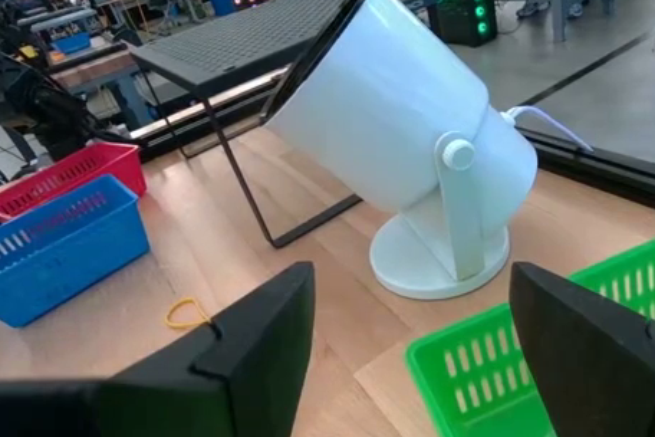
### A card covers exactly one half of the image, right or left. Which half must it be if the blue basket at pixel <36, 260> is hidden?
Left.

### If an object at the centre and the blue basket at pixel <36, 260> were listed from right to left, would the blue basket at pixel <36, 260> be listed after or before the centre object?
After.

